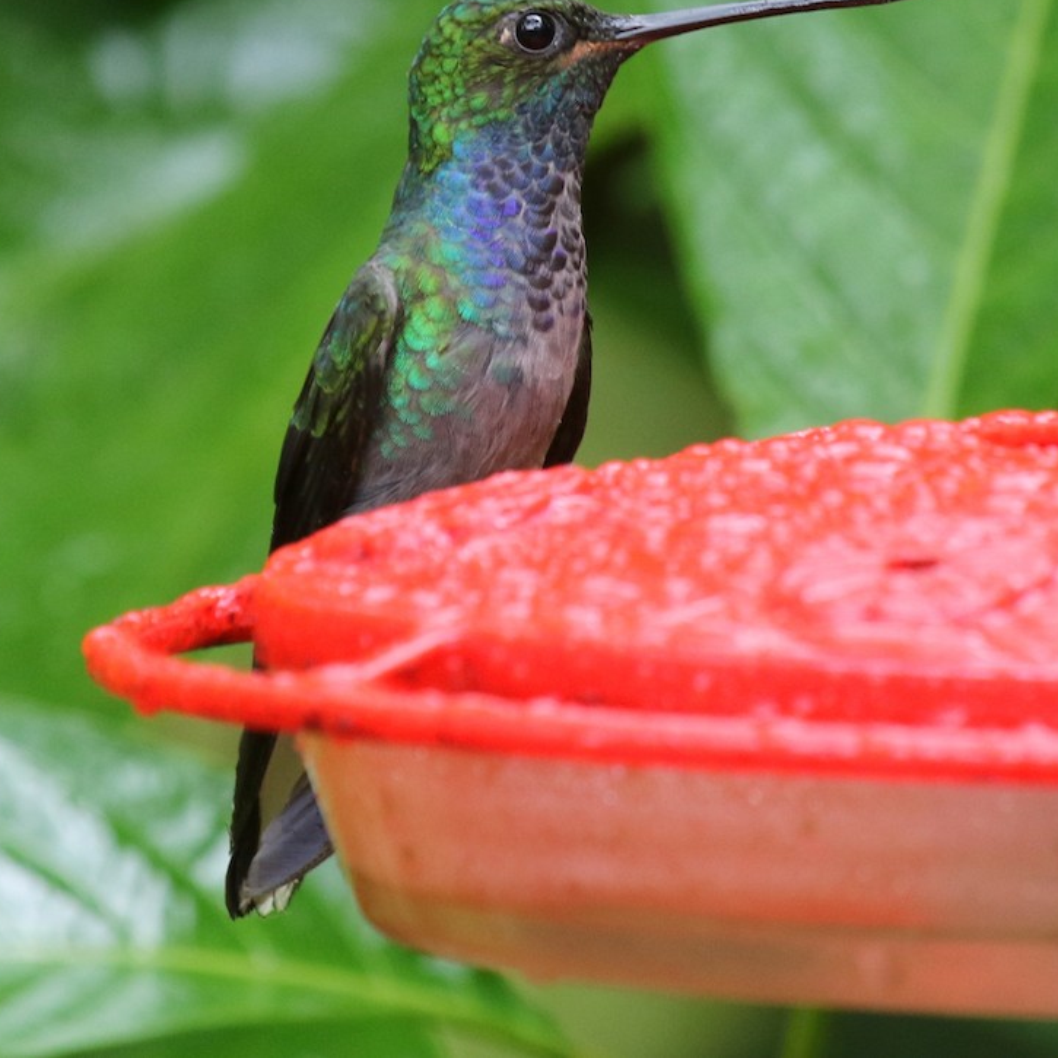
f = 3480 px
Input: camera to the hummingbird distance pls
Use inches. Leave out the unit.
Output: 12.5
